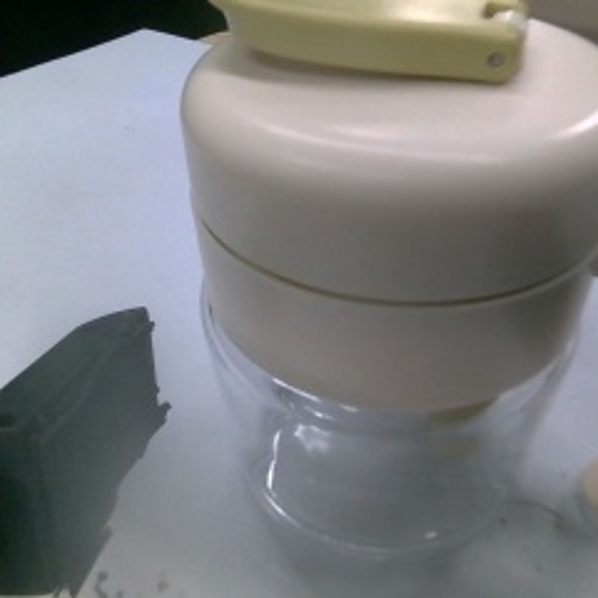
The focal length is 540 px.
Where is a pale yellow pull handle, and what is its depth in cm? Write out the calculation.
Location: (432, 38)
Edges: (242, 41), (522, 41)
Apparent size = 522 - 242 = 280 px
Physical size ~ 4.1 cm
Depth = focal length * physical size / apparent size = 540 * 4.1 / 280 = 7.9 cm
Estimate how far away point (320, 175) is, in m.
0.068
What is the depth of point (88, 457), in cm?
7.2
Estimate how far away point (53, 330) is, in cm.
20.5
